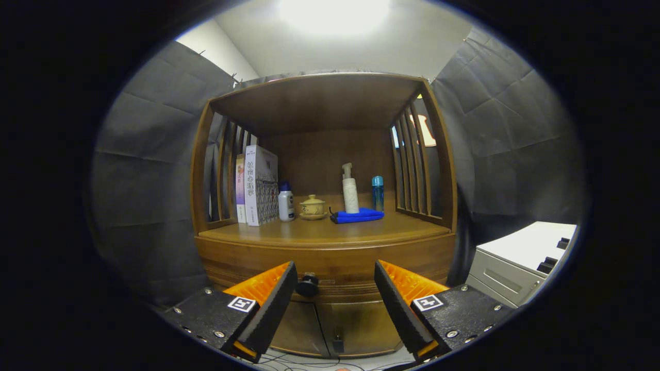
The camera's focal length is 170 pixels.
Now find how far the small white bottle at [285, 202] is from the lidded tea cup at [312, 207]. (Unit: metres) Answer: roughly 0.092 metres
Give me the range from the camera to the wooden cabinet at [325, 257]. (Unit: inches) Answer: roughly 10.7 inches
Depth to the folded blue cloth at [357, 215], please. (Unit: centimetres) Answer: roughly 49.3 centimetres
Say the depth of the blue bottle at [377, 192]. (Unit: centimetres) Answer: roughly 57.3 centimetres
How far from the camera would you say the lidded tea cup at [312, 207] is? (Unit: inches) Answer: roughly 21.9 inches
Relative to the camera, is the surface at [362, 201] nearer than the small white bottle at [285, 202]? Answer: no
